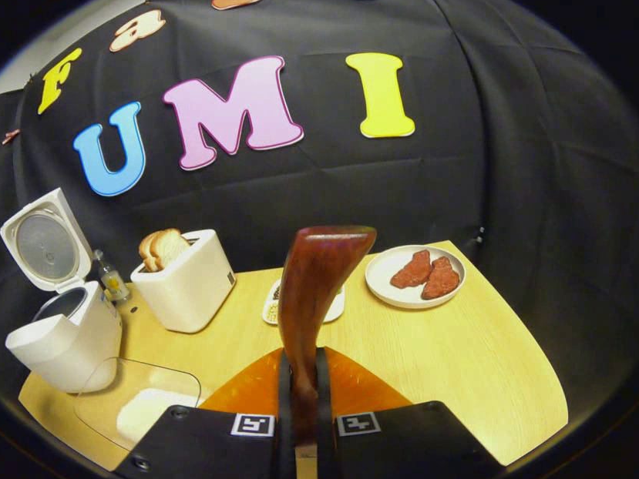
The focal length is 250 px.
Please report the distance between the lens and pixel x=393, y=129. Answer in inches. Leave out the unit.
22.9

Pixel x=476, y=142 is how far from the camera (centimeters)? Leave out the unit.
59.2

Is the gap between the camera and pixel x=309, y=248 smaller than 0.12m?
yes

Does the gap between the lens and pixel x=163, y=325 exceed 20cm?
yes

